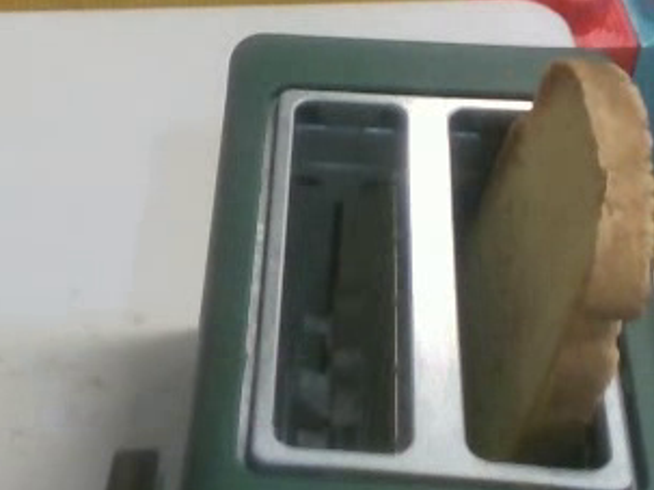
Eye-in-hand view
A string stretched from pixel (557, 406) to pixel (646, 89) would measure 0.868m.
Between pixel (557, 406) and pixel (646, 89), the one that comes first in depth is pixel (557, 406).
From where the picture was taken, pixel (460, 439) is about 0.325m away.
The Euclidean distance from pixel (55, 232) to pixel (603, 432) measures 0.313m.
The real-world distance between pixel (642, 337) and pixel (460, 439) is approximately 0.062m.
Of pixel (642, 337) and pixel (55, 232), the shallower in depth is pixel (642, 337).
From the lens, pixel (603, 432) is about 0.333m away.
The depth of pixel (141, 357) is 0.532m.
